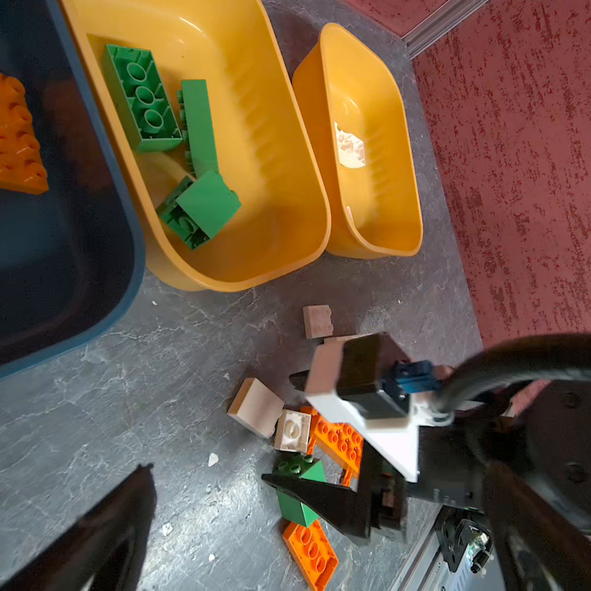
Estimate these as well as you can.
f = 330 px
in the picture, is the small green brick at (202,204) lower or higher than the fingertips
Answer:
The small green brick at (202,204) is higher in the picture.
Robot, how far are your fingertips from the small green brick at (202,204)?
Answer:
It measures 18.3cm.
